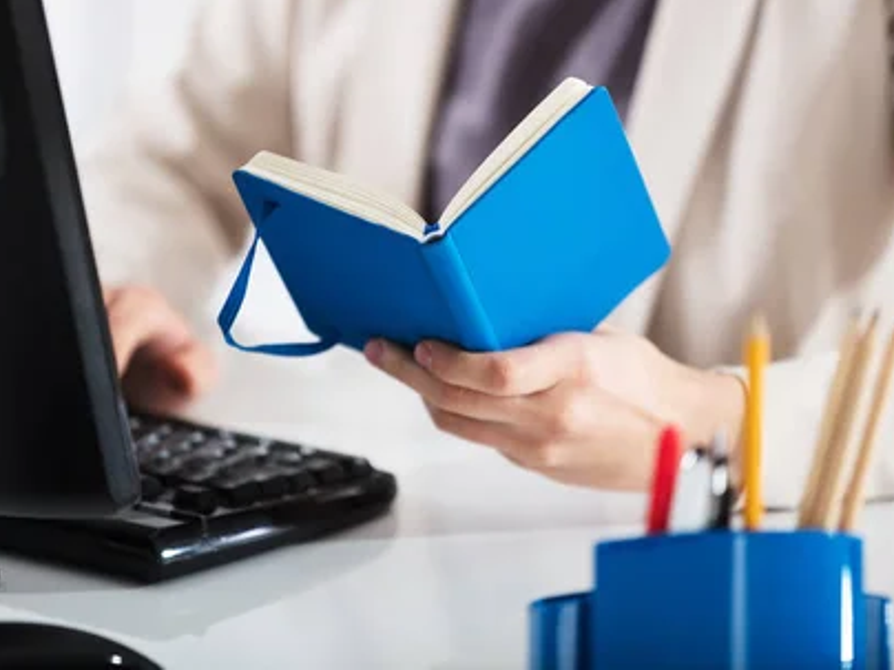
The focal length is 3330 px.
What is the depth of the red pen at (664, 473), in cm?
103.9
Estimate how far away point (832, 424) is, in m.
1.03
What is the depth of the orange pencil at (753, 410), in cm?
103.1
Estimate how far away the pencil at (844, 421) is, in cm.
103.0
